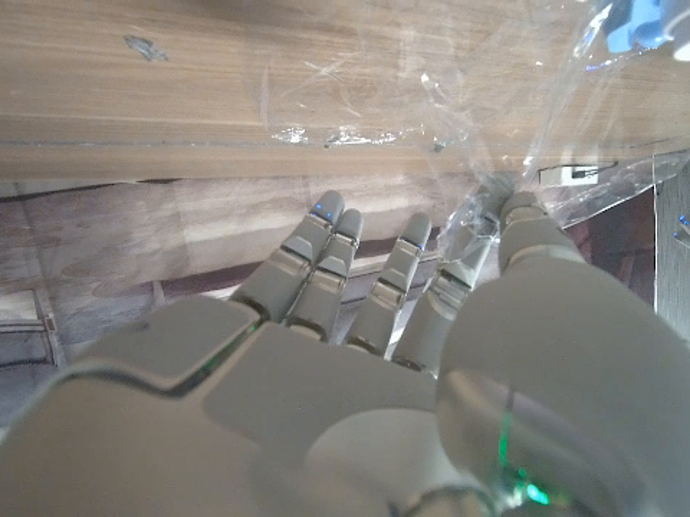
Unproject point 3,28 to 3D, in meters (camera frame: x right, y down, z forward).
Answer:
(-0.159, -0.100, 0.172)

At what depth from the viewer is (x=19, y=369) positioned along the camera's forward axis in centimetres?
59.7

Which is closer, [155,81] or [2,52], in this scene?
[2,52]

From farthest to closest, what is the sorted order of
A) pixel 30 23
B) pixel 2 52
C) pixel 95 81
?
pixel 95 81 > pixel 2 52 > pixel 30 23

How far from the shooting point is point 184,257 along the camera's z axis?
0.634 m

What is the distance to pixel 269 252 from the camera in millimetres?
670

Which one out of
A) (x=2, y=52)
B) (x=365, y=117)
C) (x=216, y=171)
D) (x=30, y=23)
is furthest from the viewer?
(x=216, y=171)

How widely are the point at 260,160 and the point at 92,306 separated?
0.403 m

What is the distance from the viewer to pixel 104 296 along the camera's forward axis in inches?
24.31

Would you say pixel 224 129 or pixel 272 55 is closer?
pixel 272 55

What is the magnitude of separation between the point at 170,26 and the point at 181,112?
0.431 ft

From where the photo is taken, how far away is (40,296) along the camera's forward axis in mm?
606

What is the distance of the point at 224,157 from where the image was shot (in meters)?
0.470

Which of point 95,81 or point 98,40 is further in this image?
point 95,81

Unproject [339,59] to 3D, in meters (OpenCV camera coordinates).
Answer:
(-0.002, -0.118, 0.211)

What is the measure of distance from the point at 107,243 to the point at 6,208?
0.145 metres

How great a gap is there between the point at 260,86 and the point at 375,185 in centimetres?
49.5

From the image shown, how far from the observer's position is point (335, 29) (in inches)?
7.01

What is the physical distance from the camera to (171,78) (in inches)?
8.98

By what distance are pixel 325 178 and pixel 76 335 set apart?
524 millimetres

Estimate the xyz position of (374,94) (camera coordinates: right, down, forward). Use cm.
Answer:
(2.6, -12.6, 26.8)

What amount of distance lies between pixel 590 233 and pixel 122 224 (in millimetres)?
1210

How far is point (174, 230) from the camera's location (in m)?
0.630
